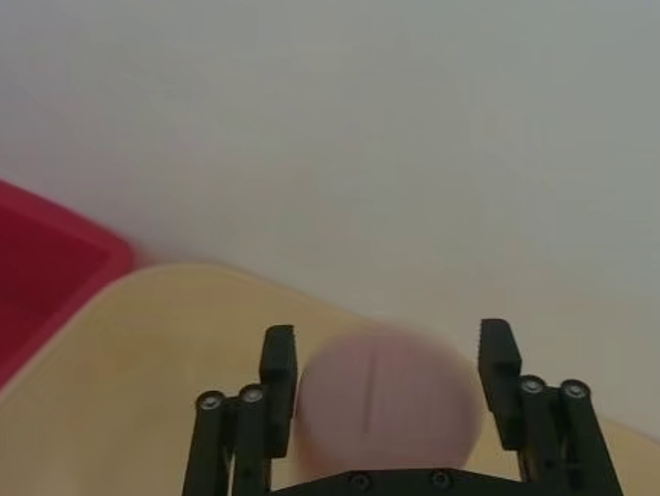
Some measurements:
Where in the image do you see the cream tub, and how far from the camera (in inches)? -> (x=87, y=443), 10.7 inches
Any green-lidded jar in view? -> No.
